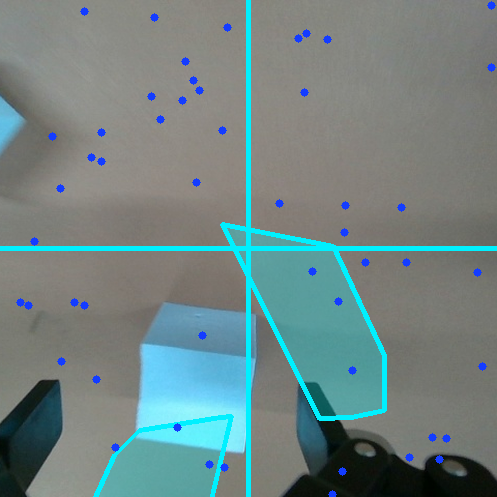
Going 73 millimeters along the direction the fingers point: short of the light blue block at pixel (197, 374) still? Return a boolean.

false

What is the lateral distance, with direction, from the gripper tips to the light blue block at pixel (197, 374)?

right: 7 millimeters

